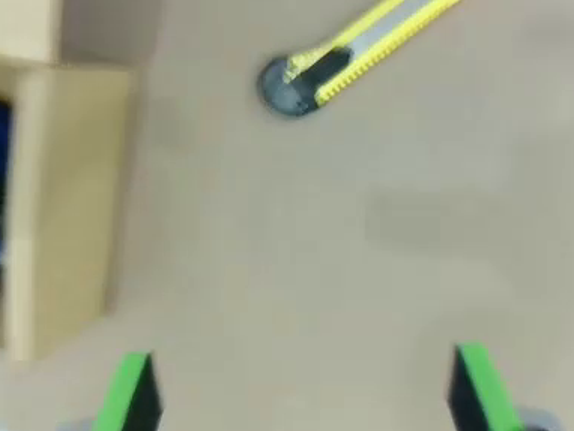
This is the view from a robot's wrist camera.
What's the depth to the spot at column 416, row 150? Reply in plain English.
The spot at column 416, row 150 sits about 302 mm away.
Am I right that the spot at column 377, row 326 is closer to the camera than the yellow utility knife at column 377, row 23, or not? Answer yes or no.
no
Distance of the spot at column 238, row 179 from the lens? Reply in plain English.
The spot at column 238, row 179 sits about 335 mm away.
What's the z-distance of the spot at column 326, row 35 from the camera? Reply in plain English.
Approximately 301 mm.
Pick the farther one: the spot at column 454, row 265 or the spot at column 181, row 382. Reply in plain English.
Probably the spot at column 181, row 382.
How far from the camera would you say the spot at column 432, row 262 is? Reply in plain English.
I'd estimate 314 mm.
